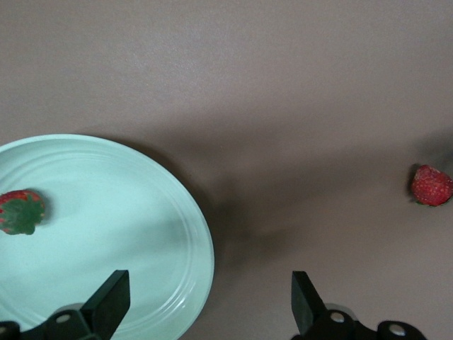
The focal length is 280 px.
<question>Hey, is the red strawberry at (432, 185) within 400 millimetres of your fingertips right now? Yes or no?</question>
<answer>yes</answer>
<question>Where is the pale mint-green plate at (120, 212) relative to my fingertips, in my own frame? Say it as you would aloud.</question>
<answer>left by seventy-six millimetres / up by twenty-six millimetres / forward by fifty-seven millimetres</answer>
